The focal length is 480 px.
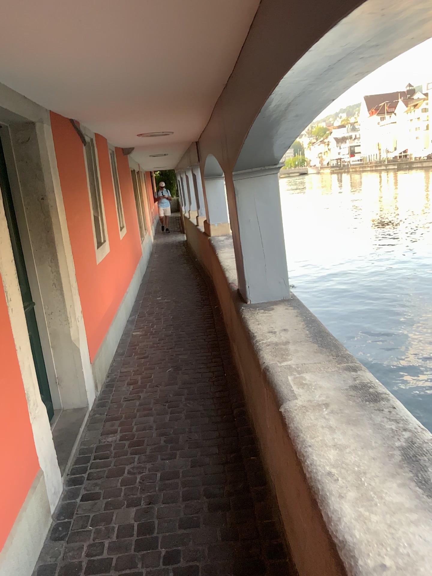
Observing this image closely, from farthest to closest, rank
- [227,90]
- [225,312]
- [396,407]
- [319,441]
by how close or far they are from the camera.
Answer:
[225,312] → [227,90] → [396,407] → [319,441]

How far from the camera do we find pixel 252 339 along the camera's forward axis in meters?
2.56

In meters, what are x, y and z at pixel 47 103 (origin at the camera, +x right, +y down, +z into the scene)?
(-0.98, -1.06, 2.79)

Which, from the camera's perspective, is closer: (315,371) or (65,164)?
(315,371)

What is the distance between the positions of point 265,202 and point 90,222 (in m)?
1.56

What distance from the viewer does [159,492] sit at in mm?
2316

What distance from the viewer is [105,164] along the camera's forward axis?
476 cm

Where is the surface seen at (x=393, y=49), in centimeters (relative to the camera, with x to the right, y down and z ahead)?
(41, -55, 112)

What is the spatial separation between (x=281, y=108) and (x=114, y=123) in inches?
102

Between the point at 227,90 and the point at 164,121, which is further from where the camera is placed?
the point at 164,121

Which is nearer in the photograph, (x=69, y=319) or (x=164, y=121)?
(x=69, y=319)

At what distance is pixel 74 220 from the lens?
3.43 m

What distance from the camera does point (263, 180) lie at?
3.01 m

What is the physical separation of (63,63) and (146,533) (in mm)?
1984

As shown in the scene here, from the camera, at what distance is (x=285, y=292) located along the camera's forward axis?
10.4ft

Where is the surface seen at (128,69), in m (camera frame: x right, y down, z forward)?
(-0.39, -0.96, 2.12)

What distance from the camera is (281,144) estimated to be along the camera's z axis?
96.7 inches

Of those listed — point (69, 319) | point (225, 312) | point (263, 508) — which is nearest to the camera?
point (263, 508)

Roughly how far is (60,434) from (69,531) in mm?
880

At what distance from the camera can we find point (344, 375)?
1.95m

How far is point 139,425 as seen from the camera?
3.00 metres

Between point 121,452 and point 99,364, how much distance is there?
1392 millimetres

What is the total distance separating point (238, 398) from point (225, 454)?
69cm
